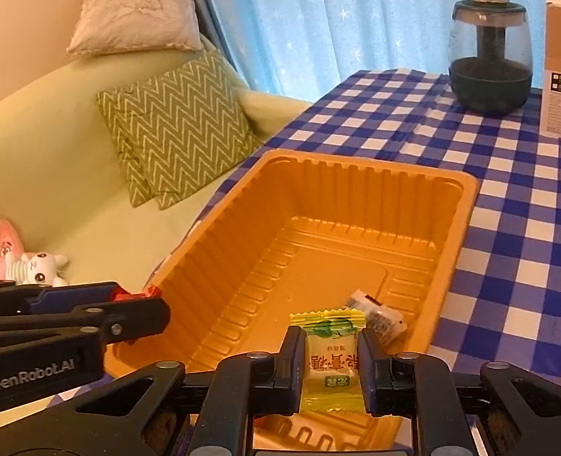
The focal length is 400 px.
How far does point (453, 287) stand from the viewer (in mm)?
320

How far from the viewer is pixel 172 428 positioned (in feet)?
0.258

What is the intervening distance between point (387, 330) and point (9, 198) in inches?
47.36

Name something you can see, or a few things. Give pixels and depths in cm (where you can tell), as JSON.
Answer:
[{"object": "yellow-green wrapped candy", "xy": [330, 368], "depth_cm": 12.9}, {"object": "clear packet", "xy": [379, 316]}]

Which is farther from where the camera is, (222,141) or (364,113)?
(222,141)

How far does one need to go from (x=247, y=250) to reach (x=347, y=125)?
28.2 centimetres

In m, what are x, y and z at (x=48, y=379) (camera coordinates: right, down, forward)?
(-0.079, 0.049, 0.114)

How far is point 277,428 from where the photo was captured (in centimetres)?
26.4

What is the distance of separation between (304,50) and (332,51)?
0.120 m

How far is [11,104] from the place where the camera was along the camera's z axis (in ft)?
3.364

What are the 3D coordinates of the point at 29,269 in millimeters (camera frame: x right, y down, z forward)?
(-689, 105, 970)

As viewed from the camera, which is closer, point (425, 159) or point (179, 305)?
point (179, 305)

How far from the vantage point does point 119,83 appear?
3.788 ft

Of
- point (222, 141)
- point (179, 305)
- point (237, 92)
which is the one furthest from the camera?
point (237, 92)

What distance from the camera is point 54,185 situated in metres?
1.133

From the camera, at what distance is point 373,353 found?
0.352ft

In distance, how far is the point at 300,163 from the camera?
404 millimetres

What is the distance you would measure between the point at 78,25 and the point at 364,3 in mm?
913
